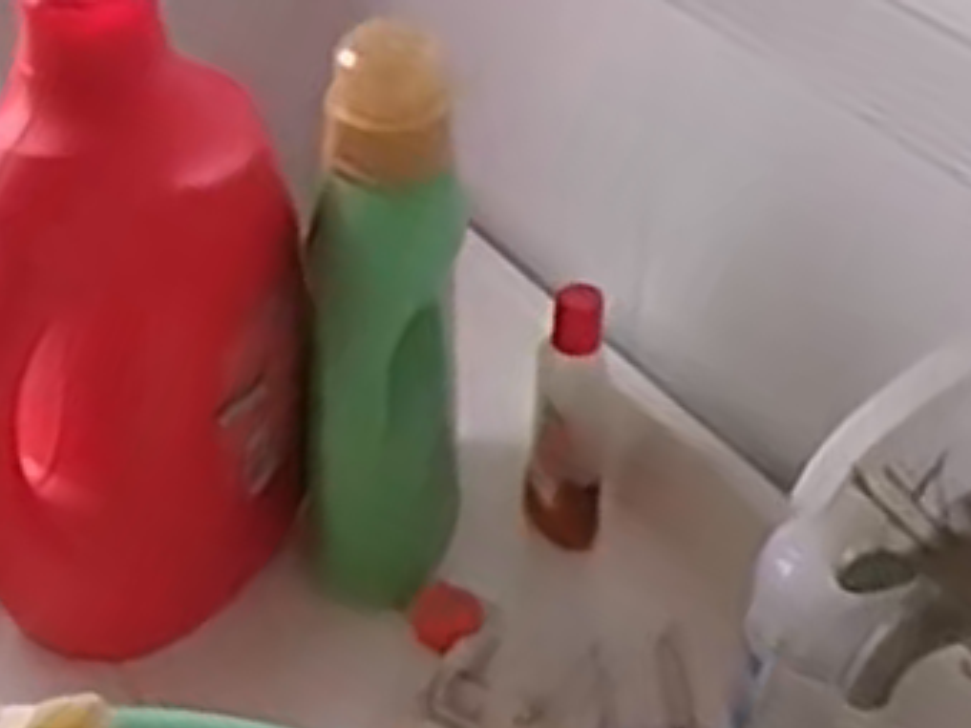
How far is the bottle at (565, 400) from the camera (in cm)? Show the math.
Opposite edges: (585, 282), (556, 544)
Actual size ≈ 12.4 cm
Apparent size = sqrt((585 - 556)^2 + (544 - 282)^2) = 264 px
Focal length ≈ 1850 px
Distance from the camera = focal length * actual size / apparent size = 1850 * 12.4 / 264 = 86.9 cm
